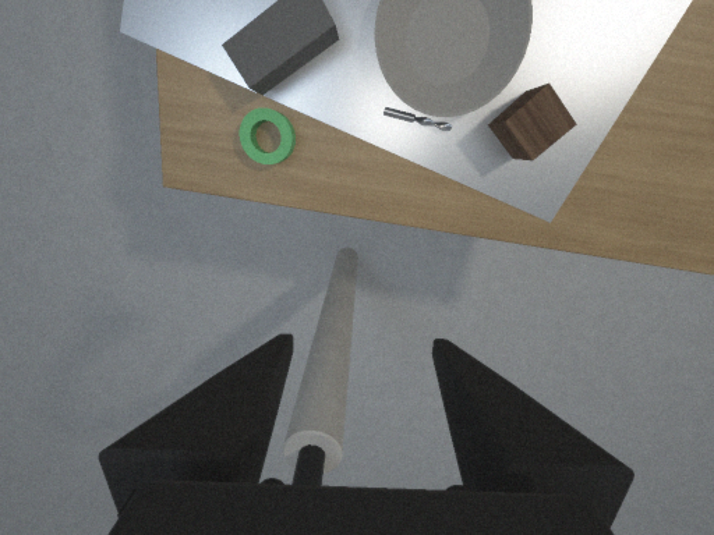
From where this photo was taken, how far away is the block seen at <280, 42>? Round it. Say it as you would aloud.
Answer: twenty-nine centimetres
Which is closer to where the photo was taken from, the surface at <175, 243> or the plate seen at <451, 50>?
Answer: the plate seen at <451, 50>
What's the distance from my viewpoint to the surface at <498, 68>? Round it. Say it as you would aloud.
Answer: thirty-one centimetres
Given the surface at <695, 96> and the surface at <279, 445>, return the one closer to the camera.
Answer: the surface at <695, 96>
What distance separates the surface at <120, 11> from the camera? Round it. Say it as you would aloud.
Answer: one hundred eight centimetres
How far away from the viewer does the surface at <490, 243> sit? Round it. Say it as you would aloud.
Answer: one hundred thirty-one centimetres
